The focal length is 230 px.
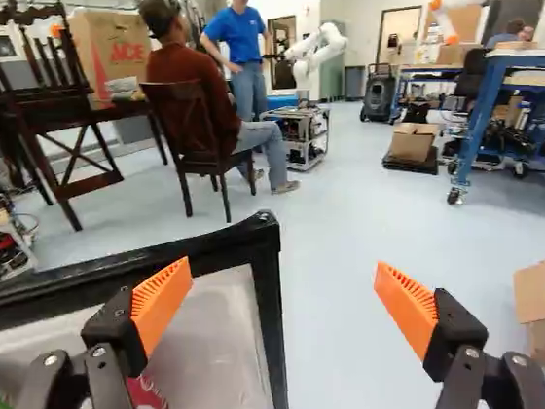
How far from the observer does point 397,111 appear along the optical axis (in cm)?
417.0

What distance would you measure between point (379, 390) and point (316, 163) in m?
2.227

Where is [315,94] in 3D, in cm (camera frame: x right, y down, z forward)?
(108.1, -269.8, 581.4)

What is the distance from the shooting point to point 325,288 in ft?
3.658

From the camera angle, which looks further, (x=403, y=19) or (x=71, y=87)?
(x=403, y=19)

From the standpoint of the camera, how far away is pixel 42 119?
54.83 inches

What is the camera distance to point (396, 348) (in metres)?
0.840

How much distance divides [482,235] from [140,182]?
291.0cm

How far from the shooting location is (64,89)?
1.474m

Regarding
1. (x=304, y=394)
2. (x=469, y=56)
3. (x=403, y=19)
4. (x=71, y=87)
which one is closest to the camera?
(x=304, y=394)

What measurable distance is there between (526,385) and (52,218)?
2.619 m

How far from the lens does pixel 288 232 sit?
154.3cm

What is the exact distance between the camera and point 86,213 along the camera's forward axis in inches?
77.06

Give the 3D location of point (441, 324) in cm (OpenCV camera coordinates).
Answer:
(8.1, 5.8, 10.4)

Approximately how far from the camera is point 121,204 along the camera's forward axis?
2070 mm

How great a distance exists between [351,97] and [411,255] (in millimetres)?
6255

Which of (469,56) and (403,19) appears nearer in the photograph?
(469,56)

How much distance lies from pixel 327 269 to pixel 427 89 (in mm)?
4421

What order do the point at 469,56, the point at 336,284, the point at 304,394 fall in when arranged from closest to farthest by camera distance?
1. the point at 304,394
2. the point at 336,284
3. the point at 469,56

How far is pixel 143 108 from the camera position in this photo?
1.959 meters

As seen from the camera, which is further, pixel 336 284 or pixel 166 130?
pixel 166 130

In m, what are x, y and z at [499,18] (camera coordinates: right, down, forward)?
(4.183, -3.447, 4.001)

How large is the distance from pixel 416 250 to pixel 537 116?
2.117 meters
